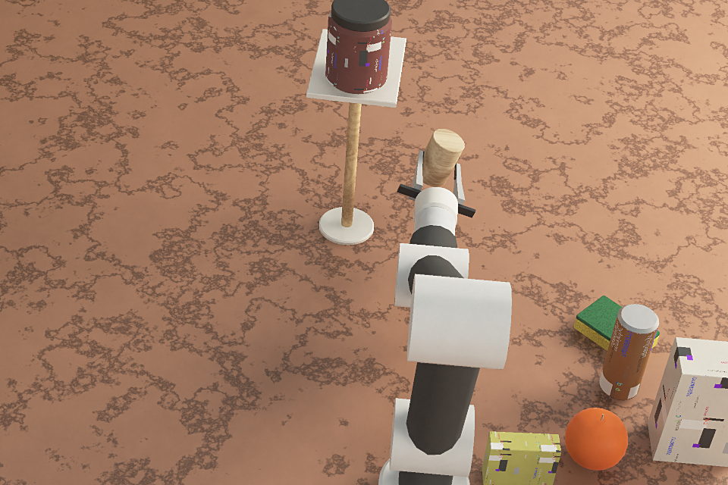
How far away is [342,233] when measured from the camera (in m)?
1.887

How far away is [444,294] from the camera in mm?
1177

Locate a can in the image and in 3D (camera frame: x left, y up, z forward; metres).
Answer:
[629, 352], at (-0.338, -0.140, 1.619)

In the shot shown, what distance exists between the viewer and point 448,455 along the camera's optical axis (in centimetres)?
142.5

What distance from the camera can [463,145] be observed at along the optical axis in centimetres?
185.2

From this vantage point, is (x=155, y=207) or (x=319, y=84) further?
(x=155, y=207)

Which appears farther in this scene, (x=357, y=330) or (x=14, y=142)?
(x=14, y=142)

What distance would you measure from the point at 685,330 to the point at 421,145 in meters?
0.539

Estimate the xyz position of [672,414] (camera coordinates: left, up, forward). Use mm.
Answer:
(-376, -210, 1549)

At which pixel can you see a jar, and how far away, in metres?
(358, 45), 1.608 metres

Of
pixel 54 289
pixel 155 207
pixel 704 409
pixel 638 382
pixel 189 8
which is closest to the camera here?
pixel 704 409

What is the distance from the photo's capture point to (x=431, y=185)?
1875 millimetres

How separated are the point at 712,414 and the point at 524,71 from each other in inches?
35.05

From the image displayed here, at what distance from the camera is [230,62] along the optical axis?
7.290 feet

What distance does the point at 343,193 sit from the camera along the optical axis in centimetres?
186.1

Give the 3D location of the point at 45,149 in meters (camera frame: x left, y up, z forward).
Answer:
(0.503, 0.147, 2.005)

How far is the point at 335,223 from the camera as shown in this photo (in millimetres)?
1903

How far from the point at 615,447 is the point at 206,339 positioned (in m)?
0.559

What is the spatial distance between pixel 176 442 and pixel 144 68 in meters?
0.832
